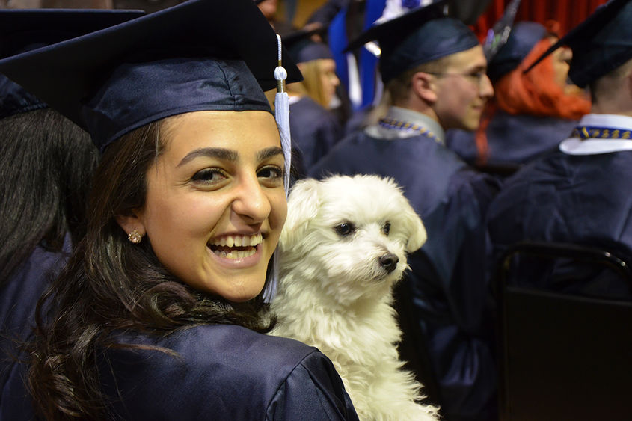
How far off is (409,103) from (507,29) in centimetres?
159

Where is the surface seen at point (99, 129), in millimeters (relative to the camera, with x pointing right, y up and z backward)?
(-418, 156, -1239)

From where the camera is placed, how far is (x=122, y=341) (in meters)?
1.14

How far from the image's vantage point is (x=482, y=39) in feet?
18.1

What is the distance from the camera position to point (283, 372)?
3.38 ft

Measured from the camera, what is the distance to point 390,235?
170 centimetres

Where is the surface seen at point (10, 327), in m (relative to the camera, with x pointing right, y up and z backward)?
(-0.68, -0.26, -1.44)

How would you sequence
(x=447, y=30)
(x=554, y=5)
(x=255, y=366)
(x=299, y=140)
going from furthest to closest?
1. (x=554, y=5)
2. (x=299, y=140)
3. (x=447, y=30)
4. (x=255, y=366)

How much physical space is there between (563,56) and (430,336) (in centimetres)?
246

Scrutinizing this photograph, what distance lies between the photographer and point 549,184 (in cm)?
255

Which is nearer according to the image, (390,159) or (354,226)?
(354,226)

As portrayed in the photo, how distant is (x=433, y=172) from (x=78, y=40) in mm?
1735

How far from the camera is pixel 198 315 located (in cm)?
117

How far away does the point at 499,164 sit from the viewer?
14.1 feet

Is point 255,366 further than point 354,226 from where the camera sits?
No

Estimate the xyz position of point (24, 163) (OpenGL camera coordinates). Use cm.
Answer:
(-74, 12, -162)

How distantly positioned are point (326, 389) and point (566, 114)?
12.0 ft

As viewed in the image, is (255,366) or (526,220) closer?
(255,366)

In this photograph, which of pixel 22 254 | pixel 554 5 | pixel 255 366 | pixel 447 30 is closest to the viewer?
pixel 255 366

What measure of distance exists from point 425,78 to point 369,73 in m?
1.81

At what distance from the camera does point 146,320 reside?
113 cm

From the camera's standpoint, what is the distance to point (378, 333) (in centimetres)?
148

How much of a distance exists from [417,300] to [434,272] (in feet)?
0.42
